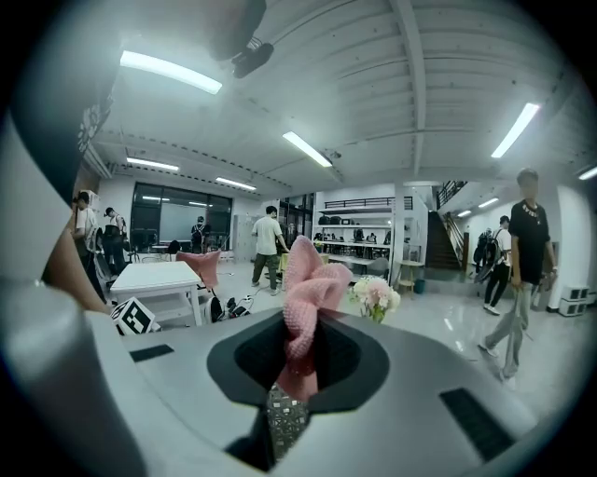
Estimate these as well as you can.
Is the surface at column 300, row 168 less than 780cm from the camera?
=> yes
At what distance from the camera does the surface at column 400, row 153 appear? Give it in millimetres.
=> about 2108mm
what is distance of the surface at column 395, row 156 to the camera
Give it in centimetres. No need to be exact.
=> about 223cm
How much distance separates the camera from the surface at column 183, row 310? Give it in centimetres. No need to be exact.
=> about 78cm
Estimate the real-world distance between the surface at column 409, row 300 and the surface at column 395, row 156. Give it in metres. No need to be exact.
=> about 2.80m
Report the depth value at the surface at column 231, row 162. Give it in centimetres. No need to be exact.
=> about 297cm
